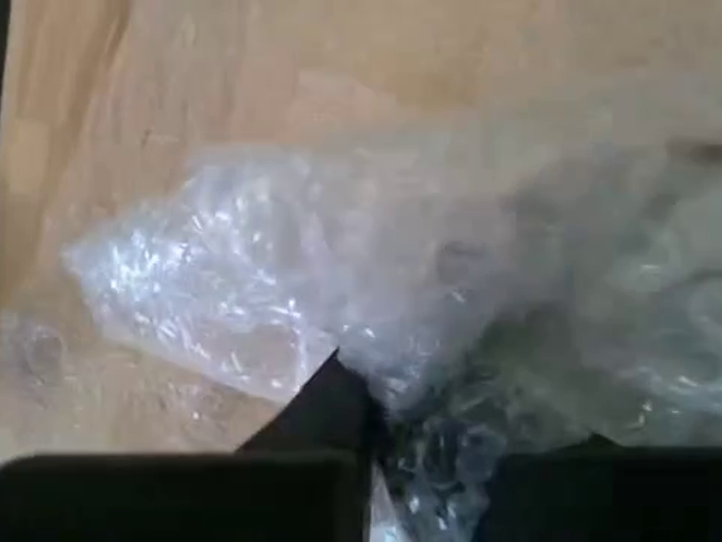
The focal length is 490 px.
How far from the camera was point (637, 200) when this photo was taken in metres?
0.133

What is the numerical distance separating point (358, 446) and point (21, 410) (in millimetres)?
172

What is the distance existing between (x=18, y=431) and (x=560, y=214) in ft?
0.648

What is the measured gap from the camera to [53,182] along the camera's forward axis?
17.5cm

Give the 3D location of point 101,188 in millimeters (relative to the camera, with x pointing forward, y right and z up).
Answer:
(173, -94, 30)

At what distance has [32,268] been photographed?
176 mm

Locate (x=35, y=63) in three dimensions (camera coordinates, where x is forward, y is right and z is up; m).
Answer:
(0.173, -0.119, 0.075)

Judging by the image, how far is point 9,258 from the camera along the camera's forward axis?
178 millimetres

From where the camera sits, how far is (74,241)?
17.4cm

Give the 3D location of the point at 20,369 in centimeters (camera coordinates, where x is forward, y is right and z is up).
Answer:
(17.5, -12.6, -3.7)

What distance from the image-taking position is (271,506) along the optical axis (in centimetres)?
3.4

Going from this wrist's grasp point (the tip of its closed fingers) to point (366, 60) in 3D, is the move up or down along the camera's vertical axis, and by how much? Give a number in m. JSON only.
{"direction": "up", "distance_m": 0.088}

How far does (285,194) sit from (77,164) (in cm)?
9.0

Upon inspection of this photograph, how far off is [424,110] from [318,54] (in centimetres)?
4.1

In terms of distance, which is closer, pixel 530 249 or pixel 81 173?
pixel 530 249

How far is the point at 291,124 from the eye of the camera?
0.164 metres

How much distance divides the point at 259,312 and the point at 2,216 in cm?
11.5

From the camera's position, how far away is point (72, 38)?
17.1cm

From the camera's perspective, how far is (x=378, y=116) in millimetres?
161

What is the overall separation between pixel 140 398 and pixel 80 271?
5.0cm

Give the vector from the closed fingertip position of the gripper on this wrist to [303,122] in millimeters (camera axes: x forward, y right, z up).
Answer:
(54, -27, 69)

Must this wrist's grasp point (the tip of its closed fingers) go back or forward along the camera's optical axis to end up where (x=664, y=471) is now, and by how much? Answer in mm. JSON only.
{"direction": "back", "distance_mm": 74}

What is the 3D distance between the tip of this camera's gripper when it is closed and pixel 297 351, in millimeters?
41

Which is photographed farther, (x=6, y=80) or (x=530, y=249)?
(x=6, y=80)
